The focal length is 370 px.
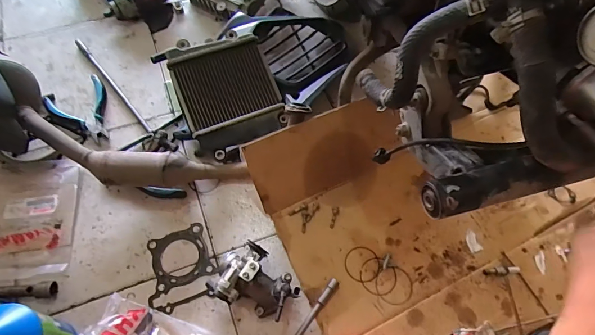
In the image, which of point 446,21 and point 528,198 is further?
point 528,198

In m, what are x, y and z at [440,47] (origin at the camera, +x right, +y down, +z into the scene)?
(0.143, -0.120, 0.368)

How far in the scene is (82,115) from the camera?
72.2 centimetres

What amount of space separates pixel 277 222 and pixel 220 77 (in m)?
0.291

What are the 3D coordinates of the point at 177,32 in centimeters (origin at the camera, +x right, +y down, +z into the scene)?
(-27.3, -30.8, 84.0)

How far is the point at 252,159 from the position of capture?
0.588 metres

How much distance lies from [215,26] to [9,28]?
47.2cm

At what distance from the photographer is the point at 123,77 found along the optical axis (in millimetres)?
769

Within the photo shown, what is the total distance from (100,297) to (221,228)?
210mm

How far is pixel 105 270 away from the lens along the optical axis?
1.946 ft

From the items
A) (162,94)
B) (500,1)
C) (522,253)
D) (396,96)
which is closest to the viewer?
(500,1)

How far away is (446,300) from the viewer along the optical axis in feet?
1.910

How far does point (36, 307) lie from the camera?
0.559 metres

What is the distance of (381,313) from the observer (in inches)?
22.45

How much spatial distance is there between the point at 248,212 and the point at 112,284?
0.791 ft

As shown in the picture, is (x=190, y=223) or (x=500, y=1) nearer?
(x=500, y=1)

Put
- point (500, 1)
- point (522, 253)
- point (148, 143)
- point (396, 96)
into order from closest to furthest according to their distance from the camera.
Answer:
point (500, 1), point (396, 96), point (522, 253), point (148, 143)

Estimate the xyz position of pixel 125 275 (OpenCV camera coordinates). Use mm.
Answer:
(-275, 172, 588)

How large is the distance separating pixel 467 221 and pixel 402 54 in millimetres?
416

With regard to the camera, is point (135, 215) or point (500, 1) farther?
point (135, 215)

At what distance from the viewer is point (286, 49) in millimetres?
821

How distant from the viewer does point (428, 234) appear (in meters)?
0.631

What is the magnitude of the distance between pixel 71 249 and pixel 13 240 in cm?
9.7
